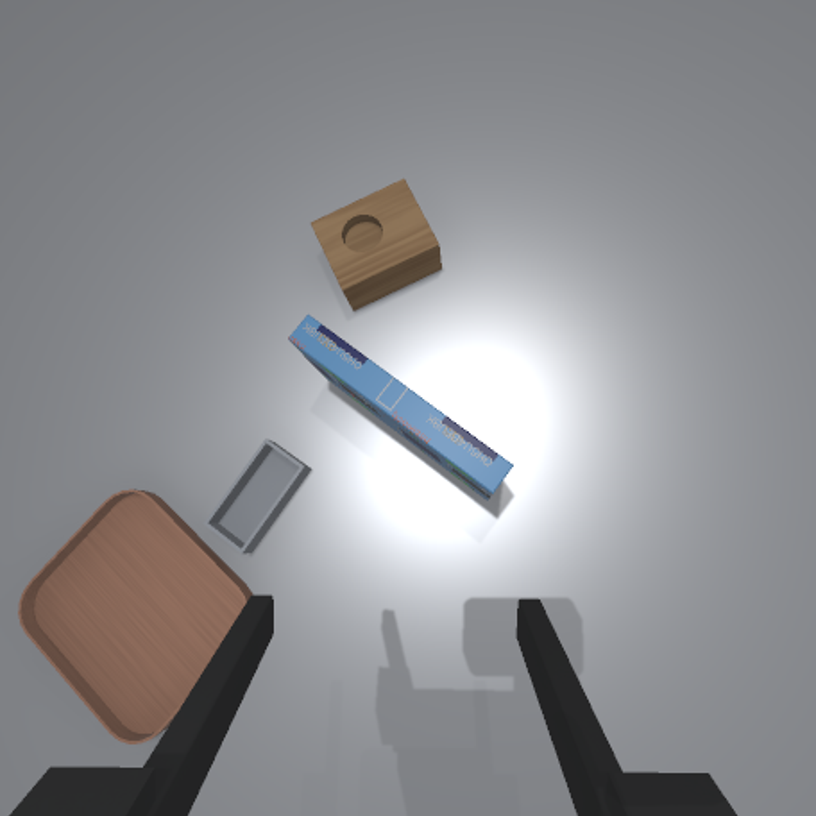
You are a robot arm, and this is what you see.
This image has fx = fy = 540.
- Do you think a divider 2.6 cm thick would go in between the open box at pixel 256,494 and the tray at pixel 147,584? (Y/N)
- N
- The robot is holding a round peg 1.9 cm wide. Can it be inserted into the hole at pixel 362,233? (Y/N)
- Y
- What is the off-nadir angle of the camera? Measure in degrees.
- 14°
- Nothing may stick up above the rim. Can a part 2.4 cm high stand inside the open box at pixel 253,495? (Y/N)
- N
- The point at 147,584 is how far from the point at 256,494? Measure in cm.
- 9.6 cm
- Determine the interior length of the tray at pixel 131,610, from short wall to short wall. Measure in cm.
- 13.4 cm
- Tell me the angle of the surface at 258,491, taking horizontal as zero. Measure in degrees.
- 0°
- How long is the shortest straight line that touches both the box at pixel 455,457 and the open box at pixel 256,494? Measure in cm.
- 5.7 cm
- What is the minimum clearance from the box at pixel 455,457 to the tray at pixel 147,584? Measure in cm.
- 14.3 cm
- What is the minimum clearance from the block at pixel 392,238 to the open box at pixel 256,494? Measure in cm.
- 11.3 cm
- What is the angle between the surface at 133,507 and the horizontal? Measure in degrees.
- 1°
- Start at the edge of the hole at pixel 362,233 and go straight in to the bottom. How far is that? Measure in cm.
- 1.0 cm
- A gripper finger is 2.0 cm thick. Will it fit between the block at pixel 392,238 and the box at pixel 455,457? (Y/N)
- Y
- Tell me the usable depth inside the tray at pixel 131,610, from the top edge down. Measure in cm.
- 1.2 cm
